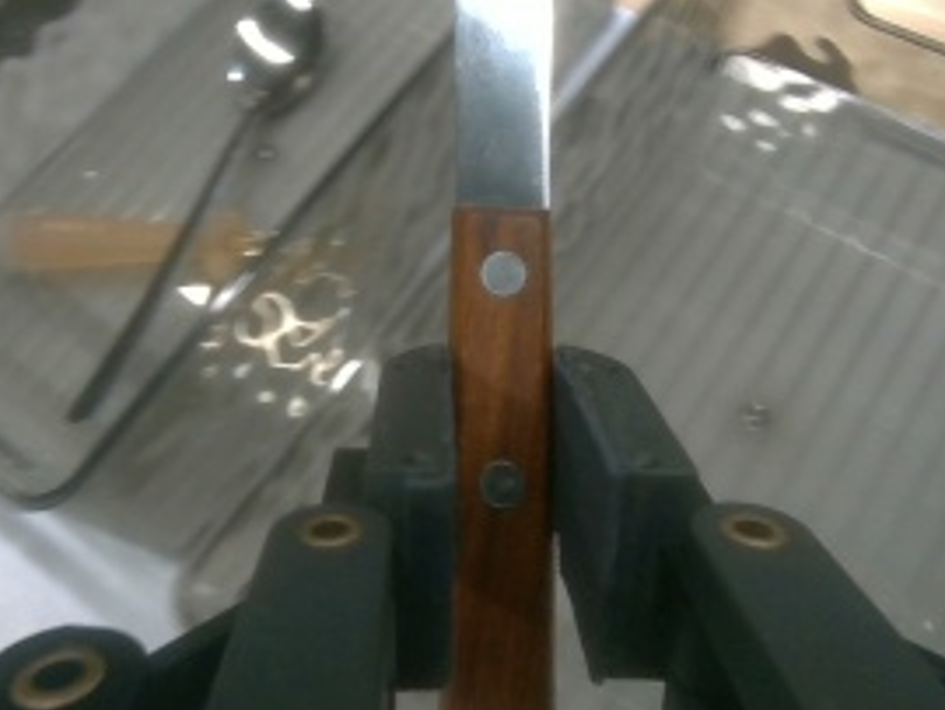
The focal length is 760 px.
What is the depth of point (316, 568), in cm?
6.3
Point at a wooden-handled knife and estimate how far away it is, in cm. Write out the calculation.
Position in the image: (498, 697)
Edges: (456, 356), (551, 356)
Span in pixels = 551 - 456 = 95 px
Actual span ≈ 1.1 cm
Depth = focal length × actual span / span in pixels = 760 × 1.1 / 95 = 8.8 cm
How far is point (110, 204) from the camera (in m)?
0.274
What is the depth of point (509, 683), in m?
0.084
